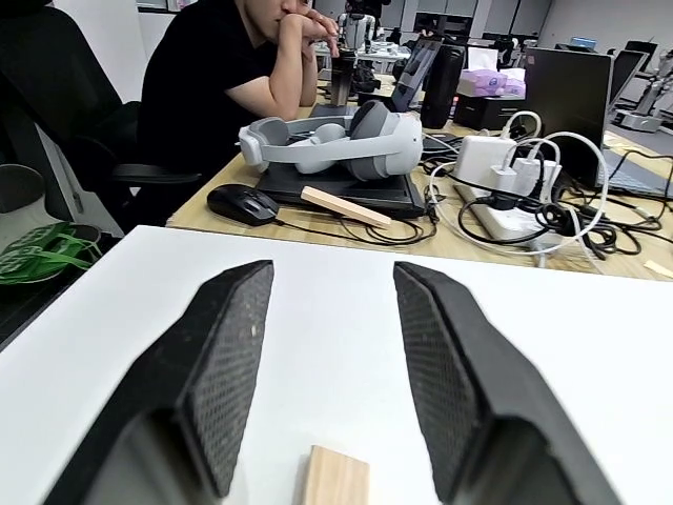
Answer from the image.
<question>Find the distance between the short bar near 337,480 and the camera.</question>
<answer>Judging by eye, the short bar near 337,480 is 18.9 centimeters from the camera.</answer>
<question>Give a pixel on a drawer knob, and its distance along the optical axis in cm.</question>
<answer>I can't see the drawer knob here.</answer>
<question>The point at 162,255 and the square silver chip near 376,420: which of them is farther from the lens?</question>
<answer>No square silver chip in view, so I can't say.</answer>
<question>Find the distance between the point at 464,218 and the camera.</question>
<answer>Along the camera's viewing axis, the point at 464,218 is 47.7 centimeters out.</answer>
<question>Tell me which of the point at 399,290 and the point at 268,249 is more distant from the lens.</question>
<answer>Between the point at 268,249 and the point at 399,290, the one that lies farther from the camera is the point at 268,249.</answer>
